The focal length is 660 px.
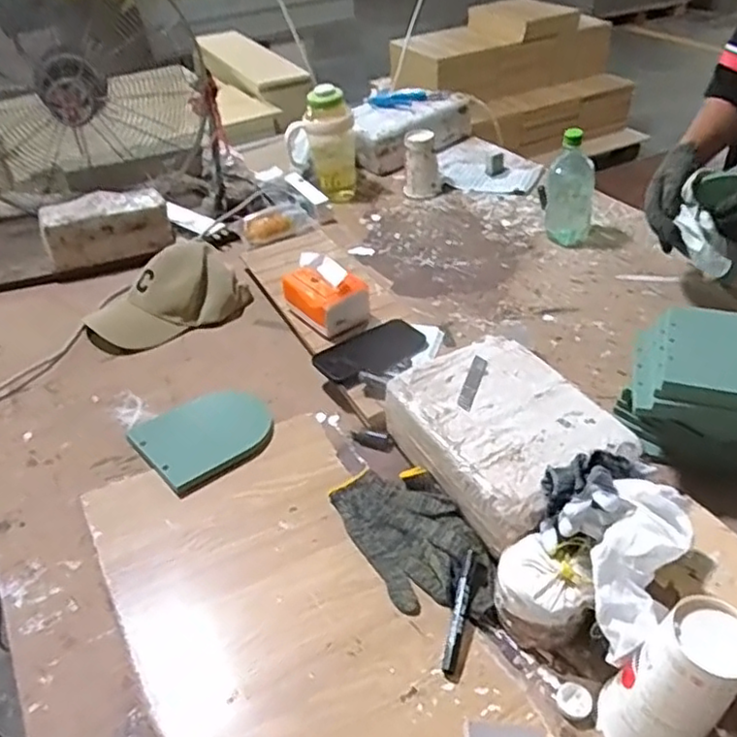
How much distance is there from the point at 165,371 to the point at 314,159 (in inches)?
26.00

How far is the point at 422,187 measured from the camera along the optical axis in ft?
4.83

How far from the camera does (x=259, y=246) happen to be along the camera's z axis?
52.15 inches

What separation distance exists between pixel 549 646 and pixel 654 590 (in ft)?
0.38

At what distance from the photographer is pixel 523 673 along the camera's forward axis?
64.4cm

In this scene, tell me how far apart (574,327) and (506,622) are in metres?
0.54

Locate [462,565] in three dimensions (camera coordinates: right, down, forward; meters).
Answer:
(0.101, 0.212, 0.709)

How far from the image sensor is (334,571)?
0.74 m

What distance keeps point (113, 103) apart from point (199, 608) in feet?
3.55

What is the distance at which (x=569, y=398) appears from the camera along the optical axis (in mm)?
798

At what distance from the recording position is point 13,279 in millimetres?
1314

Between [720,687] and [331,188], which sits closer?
[720,687]

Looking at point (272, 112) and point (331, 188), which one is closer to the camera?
point (331, 188)

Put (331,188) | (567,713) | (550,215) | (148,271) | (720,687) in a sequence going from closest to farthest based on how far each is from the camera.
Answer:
(720,687), (567,713), (148,271), (550,215), (331,188)

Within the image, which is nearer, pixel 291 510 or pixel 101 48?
pixel 291 510

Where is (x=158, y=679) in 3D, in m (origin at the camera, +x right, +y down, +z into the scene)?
(-0.203, 0.301, 0.637)

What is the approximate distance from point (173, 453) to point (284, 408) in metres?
0.19

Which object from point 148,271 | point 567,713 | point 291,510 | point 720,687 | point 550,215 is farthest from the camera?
point 550,215

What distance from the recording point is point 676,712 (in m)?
0.51

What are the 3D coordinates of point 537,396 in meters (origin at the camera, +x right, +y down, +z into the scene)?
(0.207, 0.034, 0.807)

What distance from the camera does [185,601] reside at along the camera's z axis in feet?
2.30

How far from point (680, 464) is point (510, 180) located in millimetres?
853

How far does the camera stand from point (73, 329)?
1124mm
